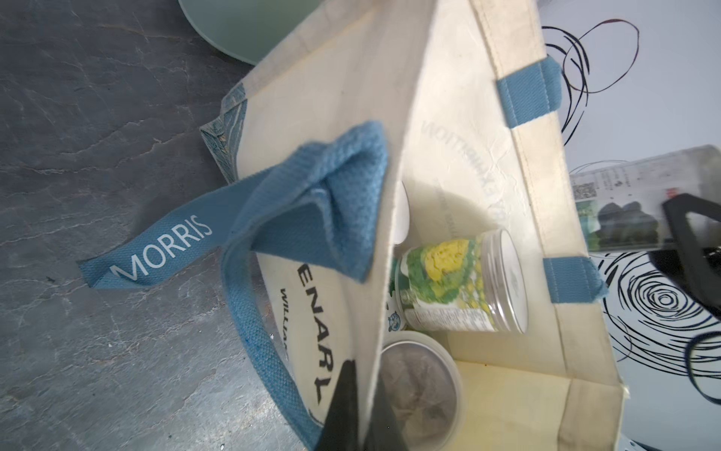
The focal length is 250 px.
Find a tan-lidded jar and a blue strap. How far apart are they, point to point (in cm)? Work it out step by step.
Tan-lidded jar: at (459, 279), depth ~ 22.2 cm
Blue strap: at (529, 91), depth ~ 18.6 cm
Gap across the image ~ 14.2 cm
Depth gap = 22.2 - 18.6 = 3.6 cm
Total distance = sqrt(gap across the image**2 + depth gap**2) = sqrt(14.2**2 + 3.6**2) = 14.6 cm
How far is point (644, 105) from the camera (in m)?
0.490
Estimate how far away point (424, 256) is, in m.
0.253
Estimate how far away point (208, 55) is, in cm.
25.7
